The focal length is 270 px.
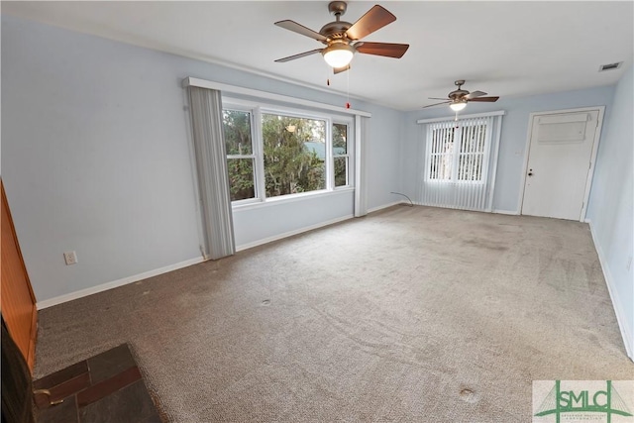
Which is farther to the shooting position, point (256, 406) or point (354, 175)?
point (354, 175)

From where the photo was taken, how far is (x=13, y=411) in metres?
0.82

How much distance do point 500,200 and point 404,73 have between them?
3737 mm

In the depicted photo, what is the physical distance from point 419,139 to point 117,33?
594cm

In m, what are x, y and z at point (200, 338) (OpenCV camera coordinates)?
(-0.84, 0.92, 1.96)

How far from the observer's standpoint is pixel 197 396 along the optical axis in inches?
58.6

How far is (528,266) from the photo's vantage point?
3.03 metres

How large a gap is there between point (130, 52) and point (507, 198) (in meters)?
6.59

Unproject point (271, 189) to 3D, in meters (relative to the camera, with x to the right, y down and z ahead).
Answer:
(-0.70, -0.34, 4.22)

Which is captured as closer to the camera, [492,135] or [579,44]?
[579,44]

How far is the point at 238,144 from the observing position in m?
3.67

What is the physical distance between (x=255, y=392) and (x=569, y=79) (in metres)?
5.65

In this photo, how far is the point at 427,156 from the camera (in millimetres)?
6477

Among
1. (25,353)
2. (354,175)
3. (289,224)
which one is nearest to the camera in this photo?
(25,353)

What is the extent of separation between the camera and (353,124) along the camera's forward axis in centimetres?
524

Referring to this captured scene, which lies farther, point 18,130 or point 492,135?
point 492,135

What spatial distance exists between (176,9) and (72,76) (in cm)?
114

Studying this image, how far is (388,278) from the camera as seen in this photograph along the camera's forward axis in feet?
9.23

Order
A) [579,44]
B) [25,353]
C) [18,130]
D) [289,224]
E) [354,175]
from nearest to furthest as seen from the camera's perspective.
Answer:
[25,353]
[18,130]
[579,44]
[289,224]
[354,175]

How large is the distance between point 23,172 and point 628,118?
6.01 metres

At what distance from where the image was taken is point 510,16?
2.16 meters

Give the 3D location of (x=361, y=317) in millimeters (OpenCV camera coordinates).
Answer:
(353, 848, 2168)

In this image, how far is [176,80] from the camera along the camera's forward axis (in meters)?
2.89
